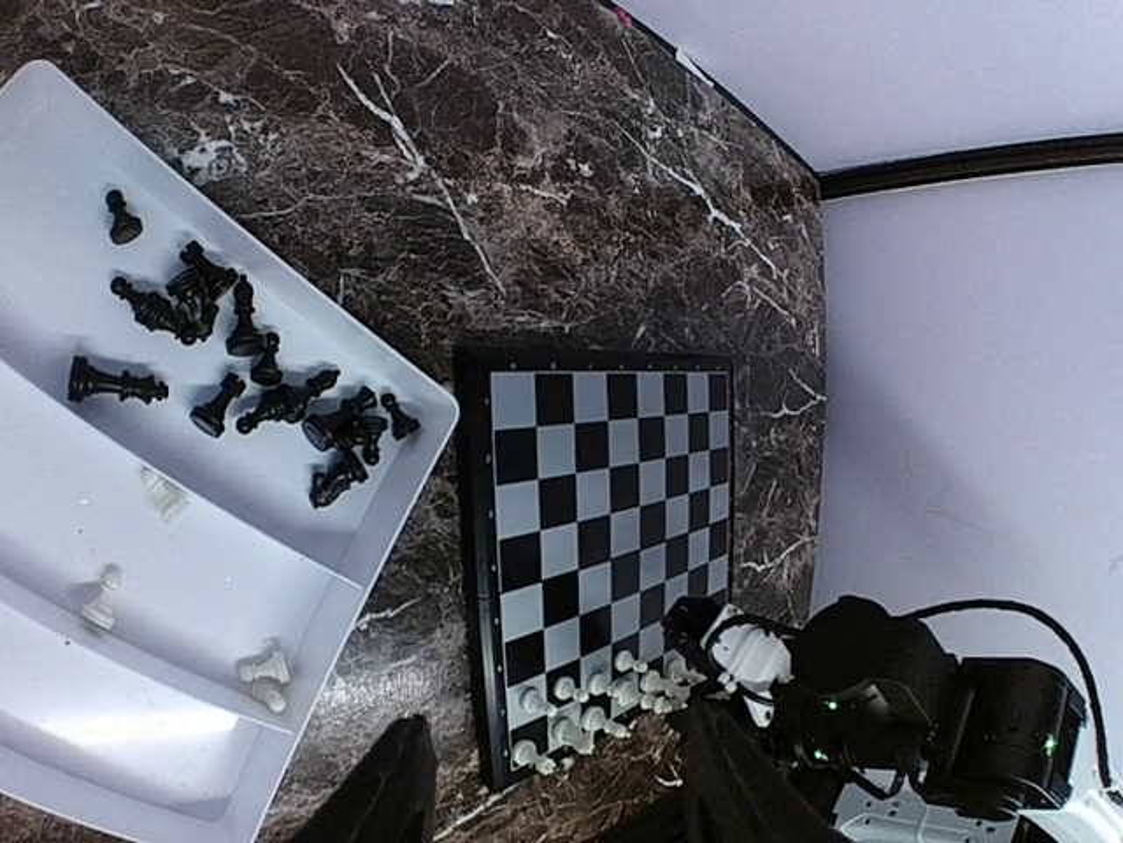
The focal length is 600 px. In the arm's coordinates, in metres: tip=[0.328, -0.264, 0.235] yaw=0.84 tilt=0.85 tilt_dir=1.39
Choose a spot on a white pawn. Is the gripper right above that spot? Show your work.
White pawn: at (99, 610)
Going straight down, the gripper lands at: (228, 542)
Error right in the image ~ -0.067 m
Error up in the image ~ -0.023 m
Image right, in the arm's axes = (cos(yaw), sin(yaw)) = (cos(0.84), sin(0.84)) = (0.667, 0.745)
Image up, in the arm's axes = (-sin(yaw), cos(yaw)) = (-0.745, 0.667)
Move = error right * image right + error up * image up = -0.067 * (0.667, 0.745) + (-0.023) * (-0.745, 0.667) = (-0.028, -0.065) m
New position = tip + move = (0.328, -0.264) + (-0.028, -0.065) = (0.300, -0.329) m
Distance to move = sqrt((-0.028)**2 + (-0.065)**2) = 0.071 m
Lined up (within 0.02 m)? 0.071 >= 0.02, so no
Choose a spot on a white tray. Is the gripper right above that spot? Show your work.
White tray: at (134, 736)
Going straight down, the gripper lands at: (228, 542)
Error right in the image ~ -0.063 m
Error up in the image ~ -0.091 m
Image right, in the arm's axes = (cos(yaw), sin(yaw)) = (cos(0.84), sin(0.84)) = (0.667, 0.745)
Image up, in the arm's axes = (-sin(yaw), cos(yaw)) = (-0.745, 0.667)
Move = error right * image right + error up * image up = -0.063 * (0.667, 0.745) + (-0.091) * (-0.745, 0.667) = (0.026, -0.108) m
New position = tip + move = (0.328, -0.264) + (0.026, -0.108) = (0.354, -0.372) m
Distance to move = sqrt(0.026**2 + (-0.108)**2) = 0.111 m
Lined up (within 0.02 m)? 0.111 >= 0.02, so no
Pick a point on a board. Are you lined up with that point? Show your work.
Board: at (599, 455)
Going straight down, the gripper lands at: (228, 542)
Error right in the image ~ 0.233 m
Error up in the image ~ 0.029 m
Image right, in the arm's axes = (cos(yaw), sin(yaw)) = (cos(0.84), sin(0.84)) = (0.667, 0.745)
Image up, in the arm's axes = (-sin(yaw), cos(yaw)) = (-0.745, 0.667)
Move = error right * image right + error up * image up = 0.233 * (0.667, 0.745) + 0.029 * (-0.745, 0.667) = (0.134, 0.193) m
New position = tip + move = (0.328, -0.264) + (0.134, 0.193) = (0.462, -0.071) m
Distance to move = sqrt(0.134**2 + 0.193**2) = 0.235 m
Lined up (within 0.02 m)? 0.235 >= 0.02, so no
